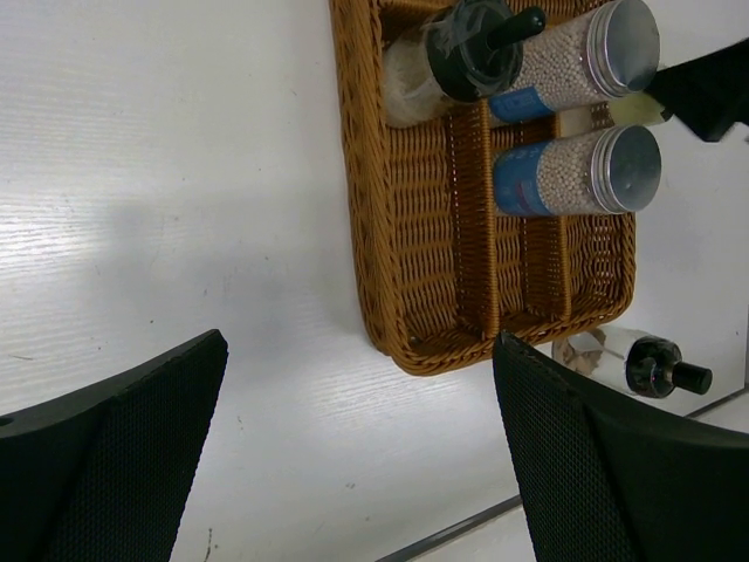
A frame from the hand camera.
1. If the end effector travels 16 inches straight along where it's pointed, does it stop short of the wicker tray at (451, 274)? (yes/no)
no
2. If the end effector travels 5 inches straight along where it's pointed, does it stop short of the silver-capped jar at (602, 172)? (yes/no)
yes
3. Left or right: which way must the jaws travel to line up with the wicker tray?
right
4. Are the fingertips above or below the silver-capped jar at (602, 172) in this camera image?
below
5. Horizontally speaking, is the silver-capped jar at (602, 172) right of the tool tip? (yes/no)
yes
